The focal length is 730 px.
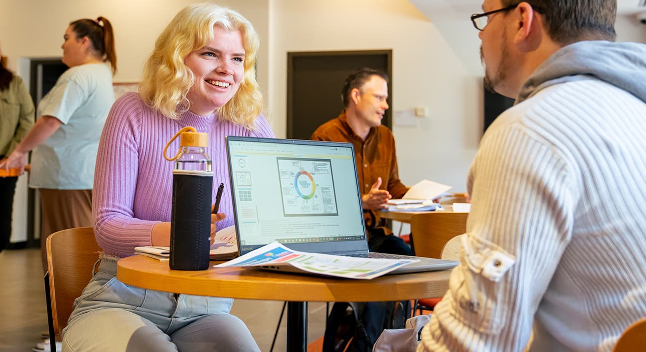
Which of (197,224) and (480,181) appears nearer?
(480,181)

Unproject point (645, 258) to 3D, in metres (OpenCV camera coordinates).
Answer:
(0.45, 0.12, 1.01)

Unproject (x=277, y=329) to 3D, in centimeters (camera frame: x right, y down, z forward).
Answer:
(-21, 71, 337)

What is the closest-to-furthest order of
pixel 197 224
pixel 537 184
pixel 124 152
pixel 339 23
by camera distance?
pixel 537 184, pixel 197 224, pixel 124 152, pixel 339 23

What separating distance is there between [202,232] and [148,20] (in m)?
7.62

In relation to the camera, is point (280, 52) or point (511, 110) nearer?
point (511, 110)

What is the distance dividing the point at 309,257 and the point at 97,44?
3220 mm

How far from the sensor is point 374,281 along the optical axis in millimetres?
1299

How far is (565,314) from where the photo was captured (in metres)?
1.09

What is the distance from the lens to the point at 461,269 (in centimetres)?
105

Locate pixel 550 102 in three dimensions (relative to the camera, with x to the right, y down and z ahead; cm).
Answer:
(33, -11, 107)

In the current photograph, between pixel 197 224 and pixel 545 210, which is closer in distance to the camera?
pixel 545 210

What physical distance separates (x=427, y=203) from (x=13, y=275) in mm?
4192

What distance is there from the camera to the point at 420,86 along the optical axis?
828 centimetres

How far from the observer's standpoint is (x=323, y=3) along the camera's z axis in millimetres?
8442

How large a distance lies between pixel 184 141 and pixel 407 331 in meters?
0.73

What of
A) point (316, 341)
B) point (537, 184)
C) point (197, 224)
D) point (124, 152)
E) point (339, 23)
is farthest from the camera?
point (339, 23)

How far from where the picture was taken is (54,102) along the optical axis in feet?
13.4

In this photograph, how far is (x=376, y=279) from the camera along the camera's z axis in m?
1.33

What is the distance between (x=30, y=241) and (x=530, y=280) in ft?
28.0

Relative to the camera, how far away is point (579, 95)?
107cm

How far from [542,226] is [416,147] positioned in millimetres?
7387

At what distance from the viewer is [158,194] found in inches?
76.5
